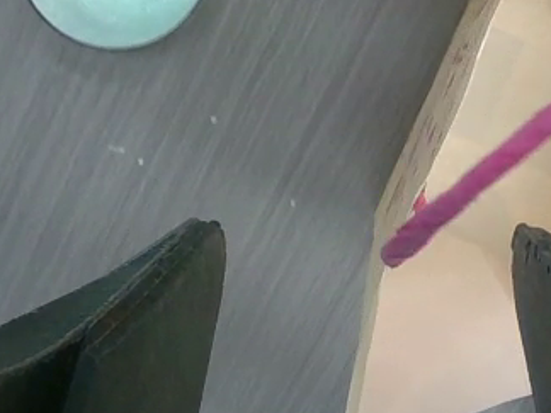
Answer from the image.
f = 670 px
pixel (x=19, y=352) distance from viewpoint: 84 millimeters.
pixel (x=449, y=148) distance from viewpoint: 406 millimeters.
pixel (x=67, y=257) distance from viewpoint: 473 millimeters.
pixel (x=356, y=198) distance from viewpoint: 425 millimeters.
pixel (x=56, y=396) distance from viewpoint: 79 millimeters.
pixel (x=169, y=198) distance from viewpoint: 450 millimeters.
